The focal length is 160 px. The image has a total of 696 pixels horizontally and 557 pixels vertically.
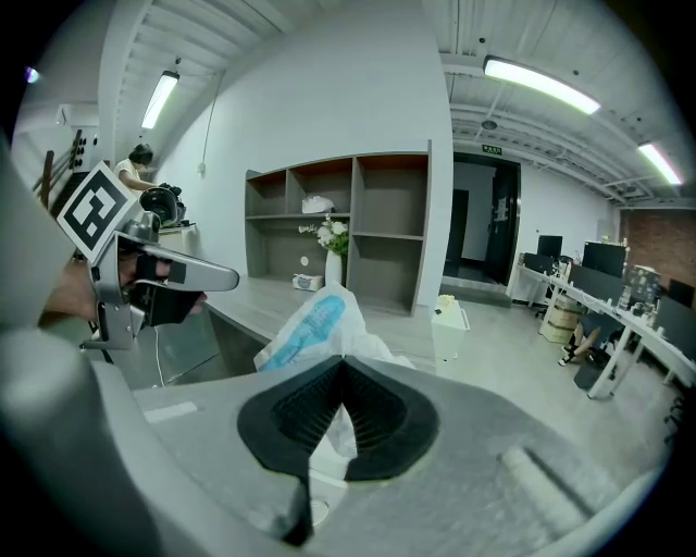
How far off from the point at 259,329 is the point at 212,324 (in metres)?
0.38

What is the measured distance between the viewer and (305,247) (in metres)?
0.64

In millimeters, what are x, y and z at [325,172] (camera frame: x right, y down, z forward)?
(-73, -363, 515)

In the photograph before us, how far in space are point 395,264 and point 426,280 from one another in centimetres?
11.2

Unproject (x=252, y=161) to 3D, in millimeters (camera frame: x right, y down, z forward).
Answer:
(-466, -573, 655)

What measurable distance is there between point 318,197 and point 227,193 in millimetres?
713

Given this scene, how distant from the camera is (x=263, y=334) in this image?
1.065ft

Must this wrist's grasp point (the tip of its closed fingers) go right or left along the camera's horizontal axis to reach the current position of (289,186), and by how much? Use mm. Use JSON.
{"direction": "left", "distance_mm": 189}

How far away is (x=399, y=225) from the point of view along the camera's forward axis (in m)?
0.48

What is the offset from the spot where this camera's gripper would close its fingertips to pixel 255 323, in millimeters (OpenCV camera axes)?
(-214, 61, 253)

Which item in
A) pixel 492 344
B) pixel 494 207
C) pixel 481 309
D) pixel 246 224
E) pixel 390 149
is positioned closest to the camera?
pixel 390 149

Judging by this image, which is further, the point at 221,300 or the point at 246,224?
the point at 246,224

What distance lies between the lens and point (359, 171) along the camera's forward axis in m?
0.43

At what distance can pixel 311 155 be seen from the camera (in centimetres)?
53.5

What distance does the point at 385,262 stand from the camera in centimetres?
53.1

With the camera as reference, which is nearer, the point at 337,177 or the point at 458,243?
the point at 337,177

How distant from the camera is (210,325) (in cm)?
56.1

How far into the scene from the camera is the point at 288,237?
26.06 inches

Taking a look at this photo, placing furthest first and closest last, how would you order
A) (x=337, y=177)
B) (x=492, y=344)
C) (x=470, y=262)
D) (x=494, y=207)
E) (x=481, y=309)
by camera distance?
(x=470, y=262), (x=494, y=207), (x=481, y=309), (x=492, y=344), (x=337, y=177)

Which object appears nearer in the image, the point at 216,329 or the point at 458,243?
the point at 216,329

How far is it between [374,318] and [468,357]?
1.12 metres

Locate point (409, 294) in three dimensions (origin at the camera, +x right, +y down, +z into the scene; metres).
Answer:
(0.207, 0.058, 0.519)

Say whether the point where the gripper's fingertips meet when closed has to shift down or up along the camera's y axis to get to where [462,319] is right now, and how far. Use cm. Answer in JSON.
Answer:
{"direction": "down", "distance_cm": 16.5}

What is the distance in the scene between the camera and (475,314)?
164.3cm

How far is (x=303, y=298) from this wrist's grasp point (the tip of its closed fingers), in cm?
43.6

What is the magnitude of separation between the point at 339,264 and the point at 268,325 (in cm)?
29.4

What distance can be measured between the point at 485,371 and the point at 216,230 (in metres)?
2.05
